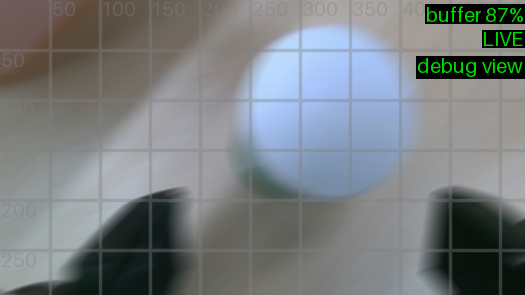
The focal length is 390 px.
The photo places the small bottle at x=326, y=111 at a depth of 8.6 centimeters.
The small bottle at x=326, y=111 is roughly 4.0 centimeters across.
